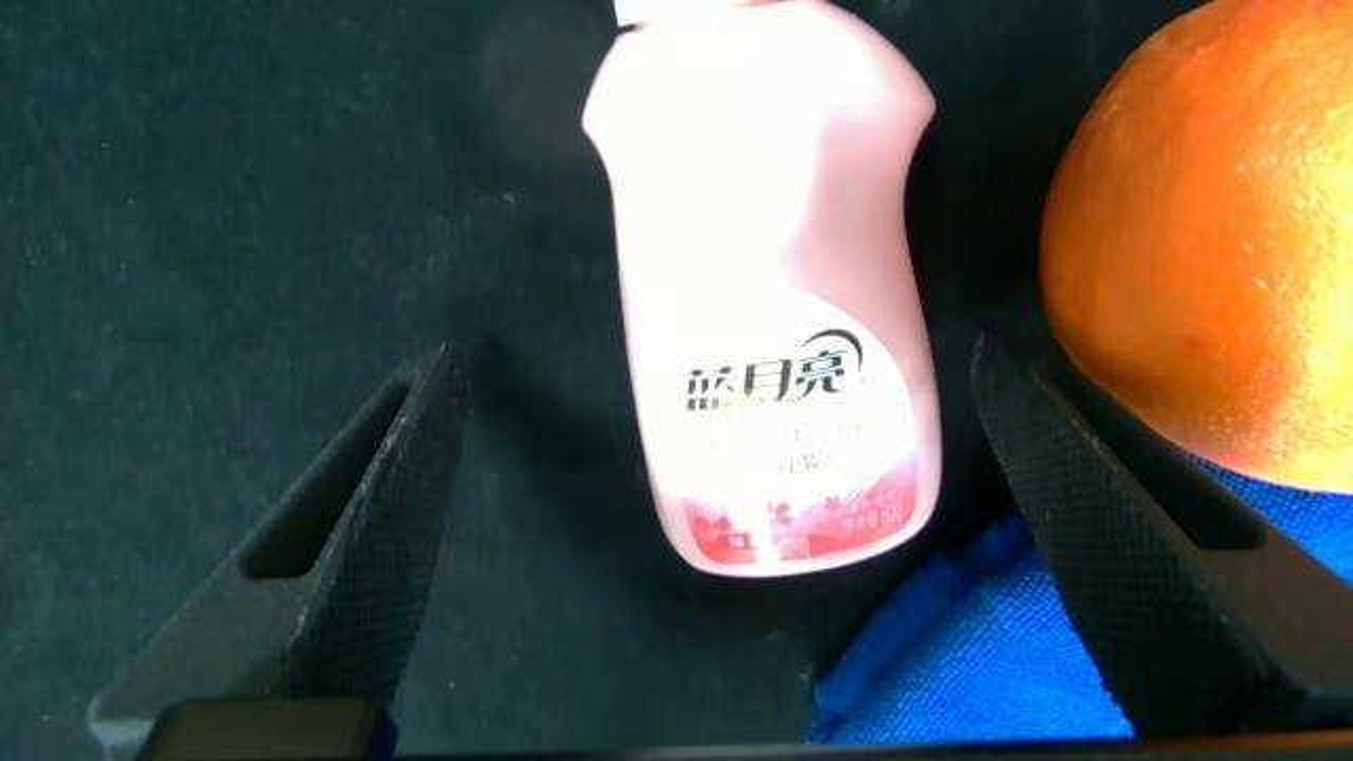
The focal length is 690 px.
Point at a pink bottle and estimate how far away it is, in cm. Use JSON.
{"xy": [772, 297], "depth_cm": 10.1}
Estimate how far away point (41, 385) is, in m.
0.14
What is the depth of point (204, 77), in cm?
11.2
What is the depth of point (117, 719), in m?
0.06
